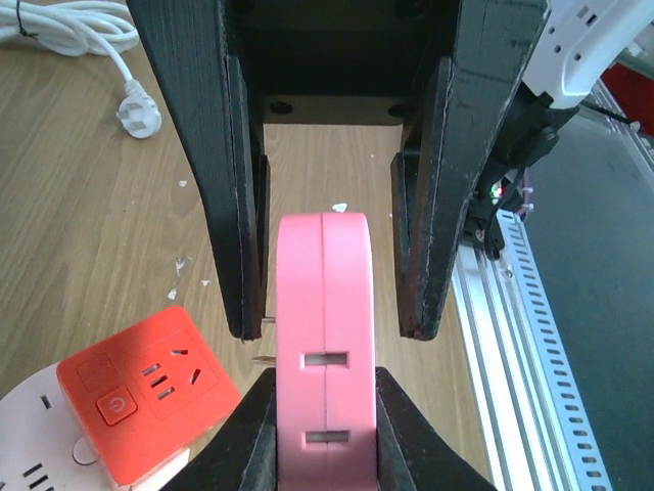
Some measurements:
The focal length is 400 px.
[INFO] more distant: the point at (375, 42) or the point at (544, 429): the point at (544, 429)
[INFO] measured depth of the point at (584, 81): 0.343 m
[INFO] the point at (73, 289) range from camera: 0.268 m
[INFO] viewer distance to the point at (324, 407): 0.066 m
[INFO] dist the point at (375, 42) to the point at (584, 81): 0.333 m
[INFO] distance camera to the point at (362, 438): 0.065 m
